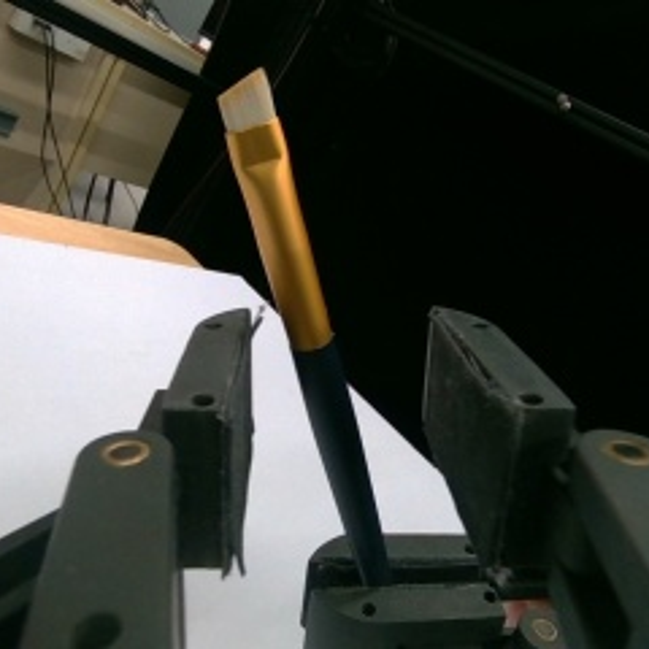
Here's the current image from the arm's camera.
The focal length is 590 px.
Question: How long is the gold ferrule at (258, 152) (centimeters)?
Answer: around 3.5 cm

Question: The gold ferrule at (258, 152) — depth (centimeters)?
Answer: Estimated at 8.3 cm.

